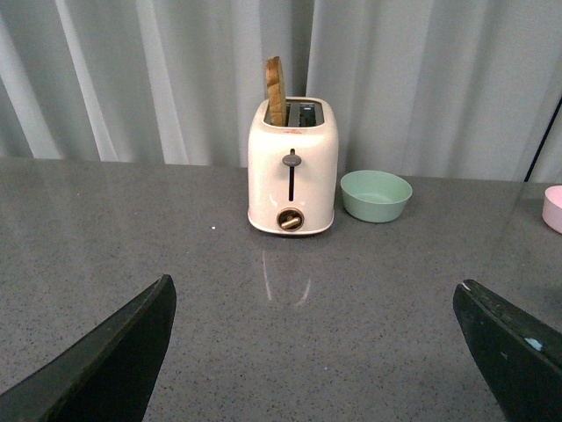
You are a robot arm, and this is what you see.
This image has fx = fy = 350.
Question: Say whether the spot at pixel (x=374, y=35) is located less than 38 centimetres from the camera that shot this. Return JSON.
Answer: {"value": false}

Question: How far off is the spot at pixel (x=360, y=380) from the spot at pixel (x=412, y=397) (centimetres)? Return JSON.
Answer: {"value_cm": 4.9}

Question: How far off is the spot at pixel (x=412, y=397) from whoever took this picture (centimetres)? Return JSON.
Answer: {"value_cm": 32.5}

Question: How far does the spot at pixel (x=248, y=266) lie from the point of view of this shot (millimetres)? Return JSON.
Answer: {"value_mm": 487}

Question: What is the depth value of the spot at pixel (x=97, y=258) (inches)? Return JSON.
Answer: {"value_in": 19.7}

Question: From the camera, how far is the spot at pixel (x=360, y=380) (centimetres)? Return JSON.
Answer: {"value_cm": 34.0}

